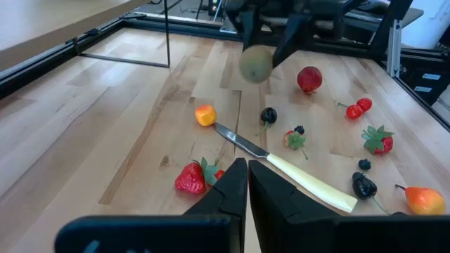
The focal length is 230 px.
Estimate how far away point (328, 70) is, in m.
0.551
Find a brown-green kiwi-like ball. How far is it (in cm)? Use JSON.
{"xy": [255, 62], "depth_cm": 32.2}
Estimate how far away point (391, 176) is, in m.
0.293
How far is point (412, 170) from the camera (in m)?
0.306
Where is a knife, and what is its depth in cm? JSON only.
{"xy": [333, 197], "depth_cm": 24.6}
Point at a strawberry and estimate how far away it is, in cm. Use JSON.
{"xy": [378, 144], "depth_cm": 31.6}
